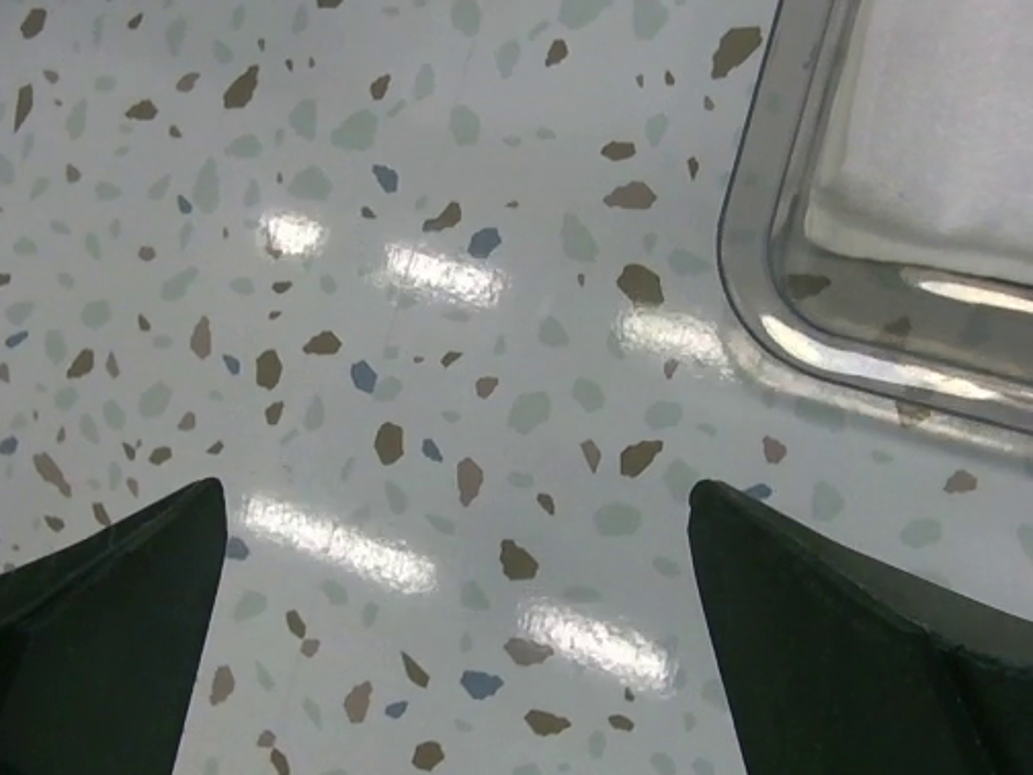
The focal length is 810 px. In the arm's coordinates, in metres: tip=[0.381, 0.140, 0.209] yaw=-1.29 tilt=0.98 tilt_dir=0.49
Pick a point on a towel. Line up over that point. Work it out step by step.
Towel: pixel (960, 165)
Where the gripper would land: (603, 477)
Error right in the image ~ 0.129 m
Error up in the image ~ 0.109 m
Image right, in the arm's axes = (cos(yaw), sin(yaw)) = (cos(-1.29), sin(-1.29)) = (0.277, -0.961)
Image up, in the arm's axes = (-sin(yaw), cos(yaw)) = (0.961, 0.277)
Move = error right * image right + error up * image up = 0.129 * (0.277, -0.961) + 0.109 * (0.961, 0.277) = (0.140, -0.094) m
New position = tip + move = (0.381, 0.140) + (0.140, -0.094) = (0.521, 0.046) m
Length of the move = sqrt(0.140**2 + (-0.094)**2) = 0.169 m
Lined up to begin with (within 0.02 m)? 0.169 >= 0.02, so no
